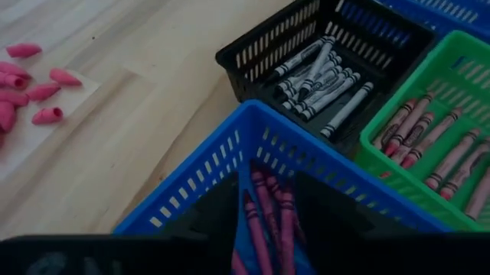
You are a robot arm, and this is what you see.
Input: If this photo were rotated 360 degrees, which side would the stray crayon at pixel (462, 175) be on, right or left?
Output: right
Input: If something struck the magenta crayon at pixel (438, 176) on its right as seen in the photo, would the magenta crayon at pixel (438, 176) move toward the edge or the middle of the frame?
Output: the middle
Input: If the robot shifts sideways to the camera's right, does it go toward or away from the magenta crayon at pixel (438, 176)?
Output: toward
